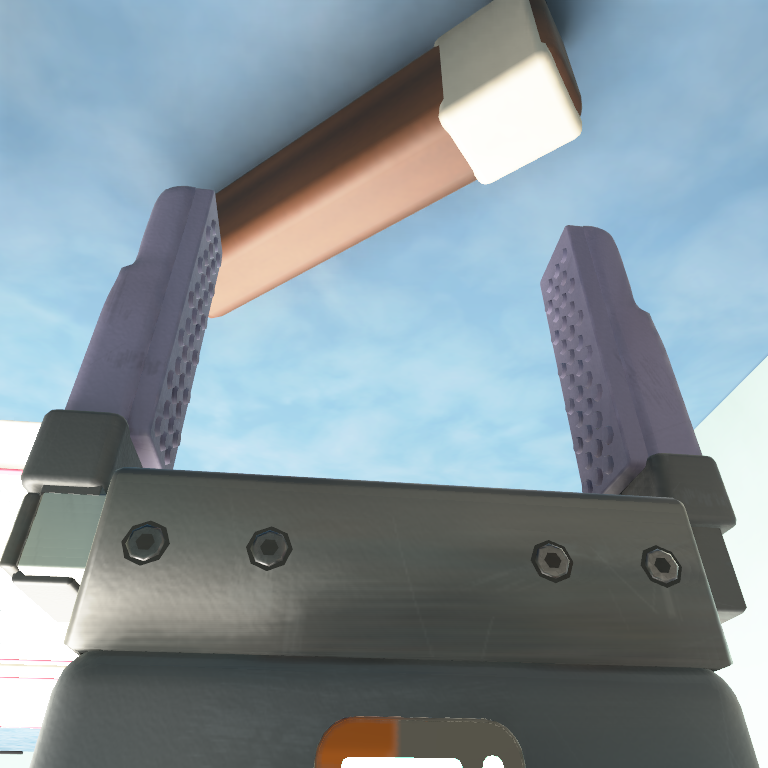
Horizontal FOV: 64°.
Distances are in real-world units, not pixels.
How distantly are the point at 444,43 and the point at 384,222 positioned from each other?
0.05 metres

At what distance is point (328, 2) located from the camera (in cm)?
17.0

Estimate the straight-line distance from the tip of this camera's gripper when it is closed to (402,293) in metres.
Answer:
0.14

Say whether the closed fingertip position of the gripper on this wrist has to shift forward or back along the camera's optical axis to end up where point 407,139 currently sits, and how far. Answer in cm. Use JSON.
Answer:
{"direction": "forward", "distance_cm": 3.4}

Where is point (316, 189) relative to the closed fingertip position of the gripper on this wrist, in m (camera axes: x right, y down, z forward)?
(-0.020, -0.025, 0.047)

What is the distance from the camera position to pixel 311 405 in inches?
12.99

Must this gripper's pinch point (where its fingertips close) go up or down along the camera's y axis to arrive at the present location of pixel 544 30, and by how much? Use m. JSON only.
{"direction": "up", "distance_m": 0.055}

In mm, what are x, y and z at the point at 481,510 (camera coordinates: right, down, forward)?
(11, 15, 72)

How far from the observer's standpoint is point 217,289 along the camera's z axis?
8.02 inches

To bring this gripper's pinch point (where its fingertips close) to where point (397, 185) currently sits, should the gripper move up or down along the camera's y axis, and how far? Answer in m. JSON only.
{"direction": "up", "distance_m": 0.025}

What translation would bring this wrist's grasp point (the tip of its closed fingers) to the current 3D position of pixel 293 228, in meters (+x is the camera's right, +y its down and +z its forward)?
(-0.028, -0.016, 0.056)

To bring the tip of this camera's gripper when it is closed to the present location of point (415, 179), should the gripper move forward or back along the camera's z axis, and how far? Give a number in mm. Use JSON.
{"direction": "forward", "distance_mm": 41}

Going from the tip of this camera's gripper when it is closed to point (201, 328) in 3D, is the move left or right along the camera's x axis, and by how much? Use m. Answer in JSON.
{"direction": "left", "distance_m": 0.034}

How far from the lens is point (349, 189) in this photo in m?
0.17

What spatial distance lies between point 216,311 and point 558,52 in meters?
0.13

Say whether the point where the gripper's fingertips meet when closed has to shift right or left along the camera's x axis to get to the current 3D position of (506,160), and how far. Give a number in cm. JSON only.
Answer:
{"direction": "right", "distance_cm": 3.1}

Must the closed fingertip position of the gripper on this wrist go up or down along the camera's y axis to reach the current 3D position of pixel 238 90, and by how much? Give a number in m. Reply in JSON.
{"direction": "up", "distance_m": 0.061}

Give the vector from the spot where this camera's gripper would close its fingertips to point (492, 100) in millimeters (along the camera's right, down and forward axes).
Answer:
(25, -39, 22)

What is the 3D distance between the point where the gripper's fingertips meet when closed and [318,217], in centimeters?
5.9

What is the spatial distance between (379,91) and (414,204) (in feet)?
0.12
